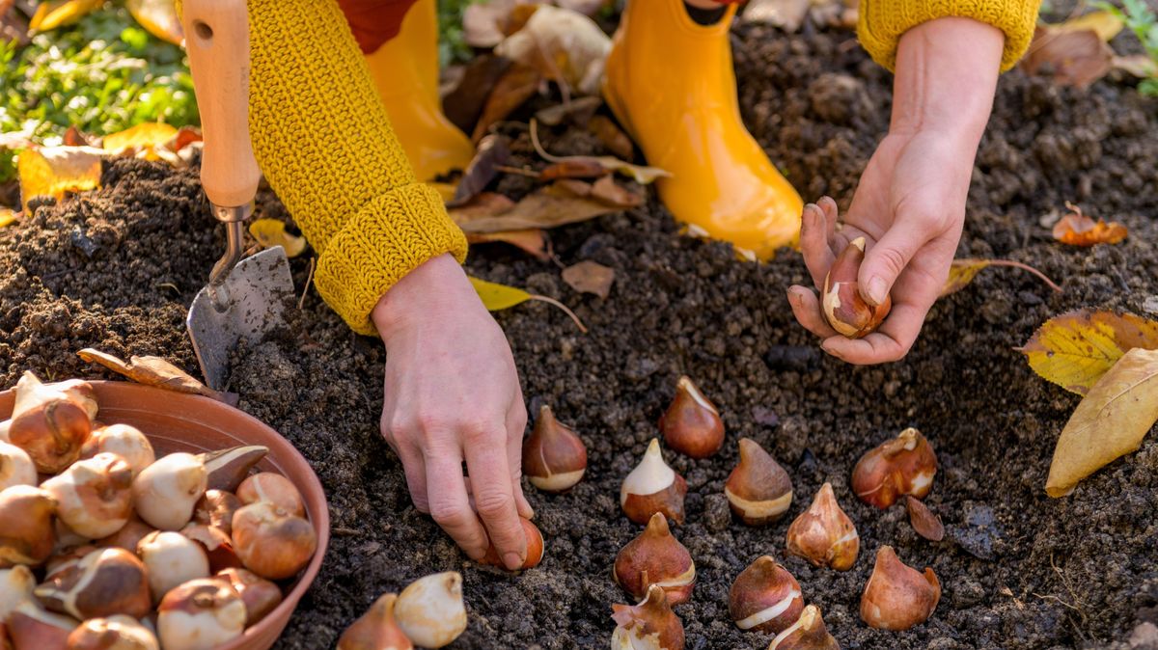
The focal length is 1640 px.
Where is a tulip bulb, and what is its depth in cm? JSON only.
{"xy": [98, 586], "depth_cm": 74.9}
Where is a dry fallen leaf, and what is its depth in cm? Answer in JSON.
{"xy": [155, 373], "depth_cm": 89.6}
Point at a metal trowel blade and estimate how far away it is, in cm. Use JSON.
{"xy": [239, 311], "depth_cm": 97.3}
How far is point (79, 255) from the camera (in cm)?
101.5
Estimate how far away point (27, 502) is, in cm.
76.3
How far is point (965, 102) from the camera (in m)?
1.003
